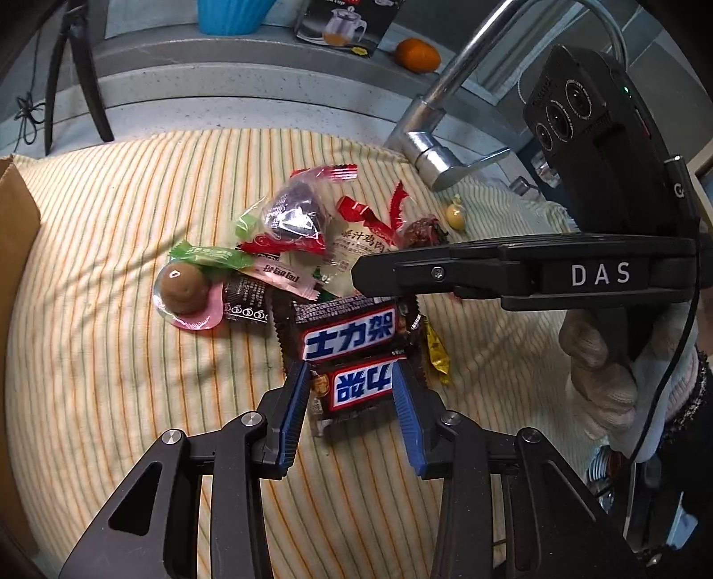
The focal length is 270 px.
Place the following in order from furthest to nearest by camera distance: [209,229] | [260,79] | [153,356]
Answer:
[260,79]
[209,229]
[153,356]

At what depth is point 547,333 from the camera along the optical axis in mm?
251

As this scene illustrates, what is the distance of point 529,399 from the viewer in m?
0.203

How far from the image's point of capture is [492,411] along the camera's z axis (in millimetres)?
180

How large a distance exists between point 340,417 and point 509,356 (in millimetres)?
170

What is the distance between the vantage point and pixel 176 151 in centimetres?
16.4

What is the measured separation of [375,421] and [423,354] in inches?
1.95

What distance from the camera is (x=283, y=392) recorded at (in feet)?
0.308

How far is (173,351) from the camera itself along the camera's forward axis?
0.117 metres

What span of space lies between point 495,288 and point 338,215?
134mm

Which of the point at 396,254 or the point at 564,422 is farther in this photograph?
the point at 564,422

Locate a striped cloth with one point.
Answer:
[112,312]

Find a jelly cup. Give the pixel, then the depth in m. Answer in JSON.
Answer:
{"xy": [187, 294], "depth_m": 0.119}

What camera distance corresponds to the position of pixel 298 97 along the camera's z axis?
0.963 ft

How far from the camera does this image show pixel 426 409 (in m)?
0.083

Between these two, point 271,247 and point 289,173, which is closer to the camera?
point 271,247

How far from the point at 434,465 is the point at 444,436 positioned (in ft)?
0.036

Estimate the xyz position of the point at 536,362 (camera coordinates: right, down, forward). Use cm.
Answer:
(18.7, 6.7, 22.5)

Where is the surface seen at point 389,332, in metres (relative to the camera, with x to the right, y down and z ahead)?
(0.021, 0.020, 0.148)
